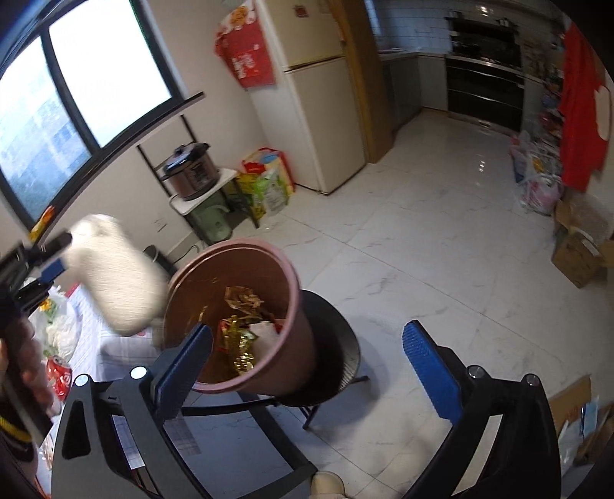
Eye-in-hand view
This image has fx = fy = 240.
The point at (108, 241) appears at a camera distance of 0.176 meters.
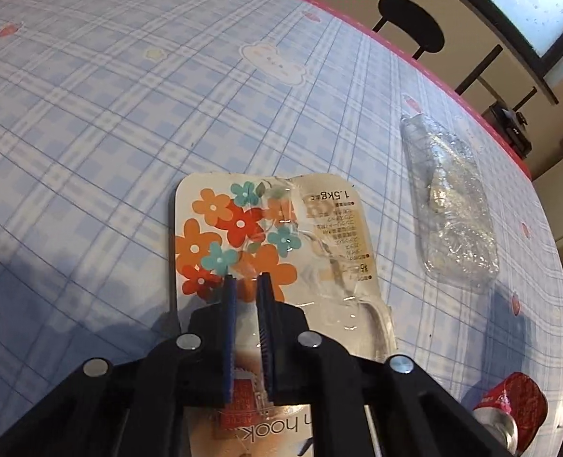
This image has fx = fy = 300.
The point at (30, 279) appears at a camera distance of 0.104 meters.
